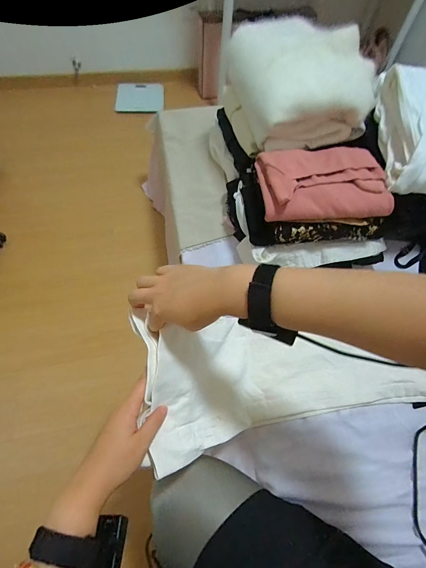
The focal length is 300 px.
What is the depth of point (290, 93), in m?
0.56
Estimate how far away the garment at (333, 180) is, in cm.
57.9
